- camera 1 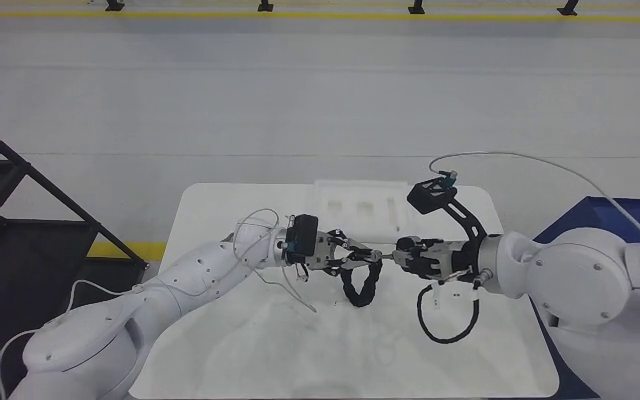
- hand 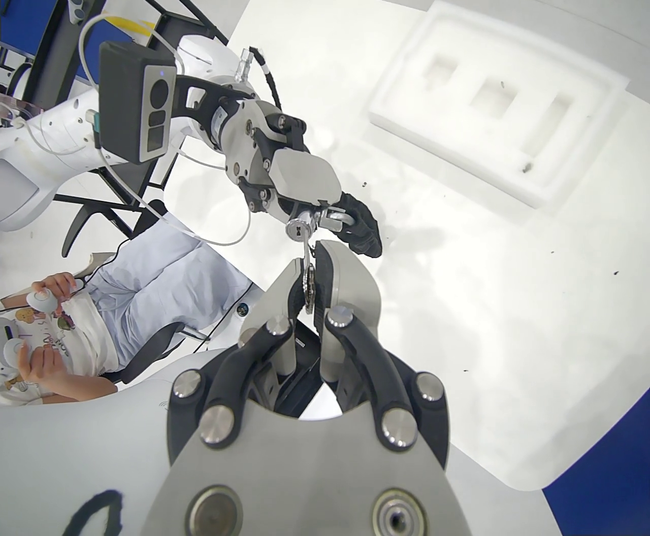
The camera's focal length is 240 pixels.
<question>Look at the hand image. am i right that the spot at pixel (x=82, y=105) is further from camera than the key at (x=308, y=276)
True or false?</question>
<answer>true</answer>
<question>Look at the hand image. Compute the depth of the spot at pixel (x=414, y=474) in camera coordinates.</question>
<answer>around 4.9 centimeters</answer>
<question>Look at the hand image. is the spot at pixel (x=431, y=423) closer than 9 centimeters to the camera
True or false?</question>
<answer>true</answer>
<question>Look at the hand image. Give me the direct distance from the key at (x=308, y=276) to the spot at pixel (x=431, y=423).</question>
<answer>around 7.6 centimeters</answer>
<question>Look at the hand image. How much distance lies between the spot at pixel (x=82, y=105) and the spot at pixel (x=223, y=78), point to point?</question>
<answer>around 15.7 centimeters</answer>
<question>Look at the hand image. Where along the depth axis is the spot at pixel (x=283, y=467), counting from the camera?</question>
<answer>around 5.1 centimeters</answer>
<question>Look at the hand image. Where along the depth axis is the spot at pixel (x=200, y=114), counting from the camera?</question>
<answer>around 22.4 centimeters</answer>
